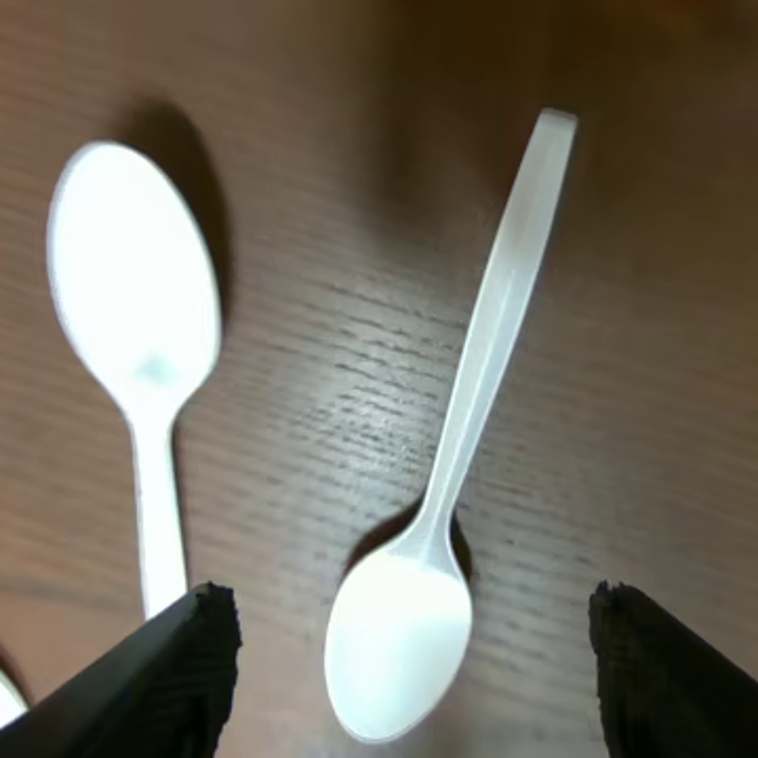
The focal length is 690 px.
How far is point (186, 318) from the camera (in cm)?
16.1
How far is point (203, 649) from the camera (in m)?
0.083
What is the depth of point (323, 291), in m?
0.160
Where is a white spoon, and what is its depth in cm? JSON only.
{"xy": [399, 624], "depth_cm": 19.2}
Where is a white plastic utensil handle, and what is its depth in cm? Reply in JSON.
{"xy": [531, 209], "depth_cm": 14.8}
